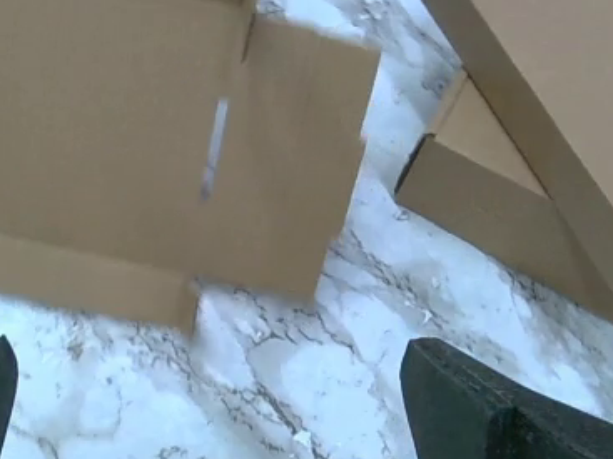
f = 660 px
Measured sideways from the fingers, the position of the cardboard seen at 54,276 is eight centimetres to the left.
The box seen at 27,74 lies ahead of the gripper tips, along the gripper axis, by seventeen centimetres.
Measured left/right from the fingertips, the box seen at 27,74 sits eight centimetres to the left.
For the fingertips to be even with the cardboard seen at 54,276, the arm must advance thirteen centimetres.
